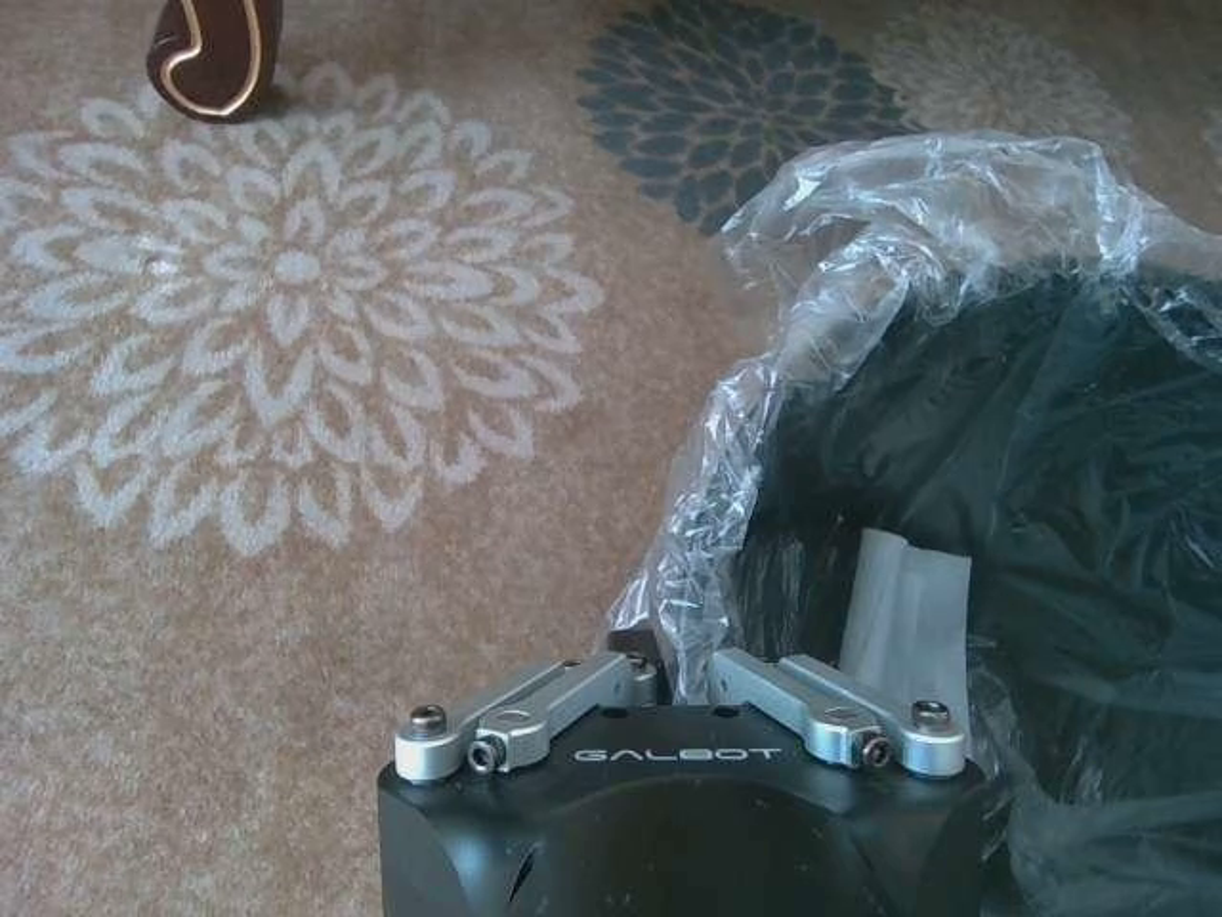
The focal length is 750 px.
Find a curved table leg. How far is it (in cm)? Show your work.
Location: (214, 46)
Edge pixels: (147, 61), (273, 61)
Size in the image = 273 − 147 = 126 px
Real size ≈ 9.1 cm
Depth = focal length × real size / size in the image = 750 × 9.1 / 126 = 54.2 cm
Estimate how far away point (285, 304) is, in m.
0.536
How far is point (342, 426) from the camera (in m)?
0.504
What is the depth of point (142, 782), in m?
0.390
